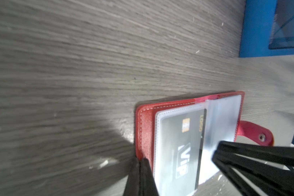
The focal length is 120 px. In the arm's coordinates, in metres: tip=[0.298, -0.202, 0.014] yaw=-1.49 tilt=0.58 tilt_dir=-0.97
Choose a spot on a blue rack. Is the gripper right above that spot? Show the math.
Blue rack: pixel (259, 31)
Where the gripper would land: (135, 166)
Error right in the picture: about 0.138 m
Error up in the picture: about 0.108 m
Picture right, in the arm's axes = (cos(yaw), sin(yaw)) = (cos(-1.49), sin(-1.49)) = (0.081, -0.997)
Picture up, in the arm's axes = (-sin(yaw), cos(yaw)) = (0.997, 0.081)
Move = error right * picture right + error up * picture up = 0.138 * (0.081, -0.997) + 0.108 * (0.997, 0.081) = (0.119, -0.129) m
Goal = tip + move = (0.298, -0.202) + (0.119, -0.129) = (0.417, -0.331) m
Distance to move = sqrt(0.119^2 + (-0.129)^2) = 0.176 m
Lined up (within 0.02 m)? 0.176 >= 0.02, so no
